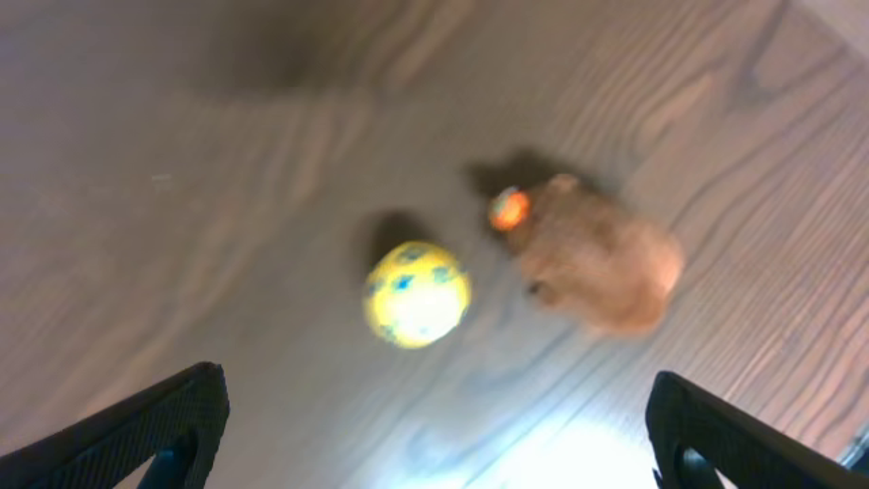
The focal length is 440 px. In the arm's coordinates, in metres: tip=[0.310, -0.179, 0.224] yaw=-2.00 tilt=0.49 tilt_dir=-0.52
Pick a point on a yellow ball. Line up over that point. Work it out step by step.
Yellow ball: at (417, 285)
Going straight down, the gripper lands at: (418, 316)
Offset right in the image ≈ -0.001 m
Offset up in the image ≈ 0.019 m
Image right, in the arm's axes = (cos(yaw), sin(yaw)) = (cos(-2.00), sin(-2.00)) = (-0.416, -0.909)
Image up, in the arm's axes = (-sin(yaw), cos(yaw)) = (0.909, -0.416)
Move = offset right * image right + offset up * image up = -0.001 * (-0.416, -0.909) + 0.019 * (0.909, -0.416) = (0.018, -0.007) m
Goal = tip + move = (0.310, -0.179) + (0.018, -0.007) = (0.328, -0.186) m
Distance to move = sqrt(0.018^2 + (-0.007)^2) = 0.019 m
Lined up to begin with (within 0.02 m)? 0.019 < 0.02, so yes
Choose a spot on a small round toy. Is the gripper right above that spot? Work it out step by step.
Small round toy: at (511, 205)
Going straight down, the gripper lands at: (418, 316)
Offset right in the image ≈ 0.060 m
Offset up in the image ≈ 0.071 m
Image right, in the arm's axes = (cos(yaw), sin(yaw)) = (cos(-2.00), sin(-2.00)) = (-0.416, -0.909)
Image up, in the arm's axes = (-sin(yaw), cos(yaw)) = (0.909, -0.416)
Move = offset right * image right + offset up * image up = 0.060 * (-0.416, -0.909) + 0.071 * (0.909, -0.416) = (0.040, -0.084) m
Goal = tip + move = (0.310, -0.179) + (0.040, -0.084) = (0.350, -0.263) m
Distance to move = sqrt(0.040^2 + (-0.084)^2) = 0.093 m
Lined up (within 0.02 m)? 0.093 >= 0.02, so no
